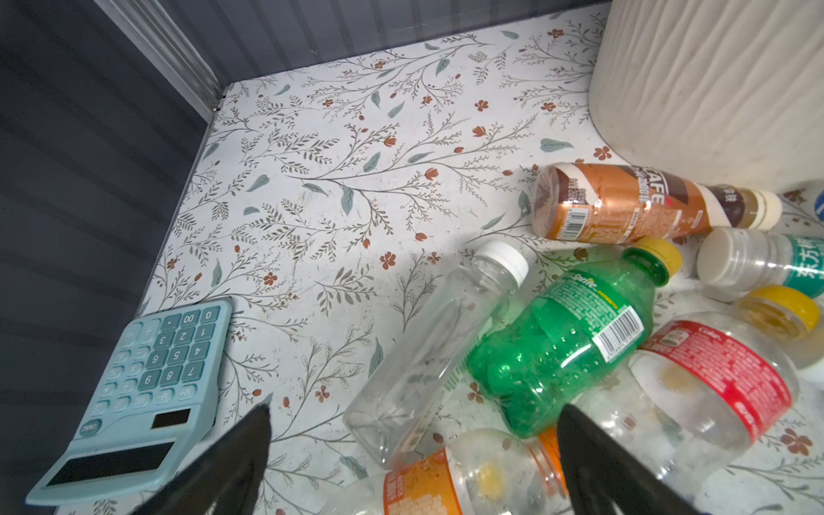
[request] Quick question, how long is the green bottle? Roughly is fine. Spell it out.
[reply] Fifteen centimetres
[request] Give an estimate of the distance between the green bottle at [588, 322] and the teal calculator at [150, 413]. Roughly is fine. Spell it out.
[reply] Thirty-four centimetres
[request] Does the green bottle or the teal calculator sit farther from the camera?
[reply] The teal calculator
